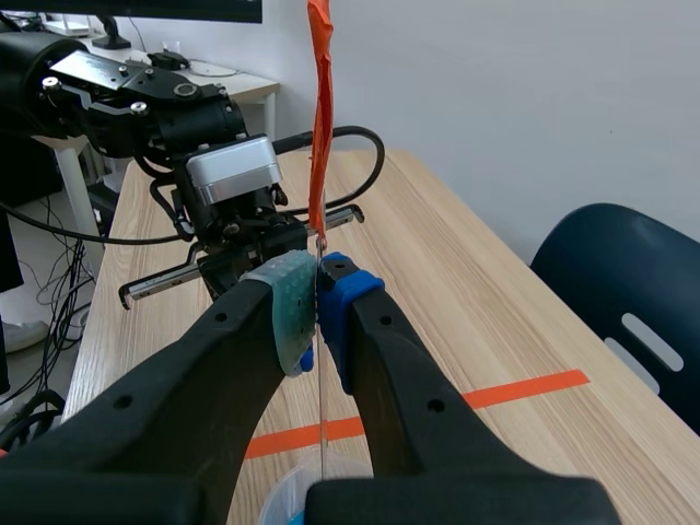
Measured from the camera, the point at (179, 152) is 29 cm away.
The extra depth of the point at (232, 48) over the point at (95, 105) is 112 cm.
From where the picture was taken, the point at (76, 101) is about 28 cm away.
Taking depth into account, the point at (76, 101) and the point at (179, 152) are 8 cm apart.
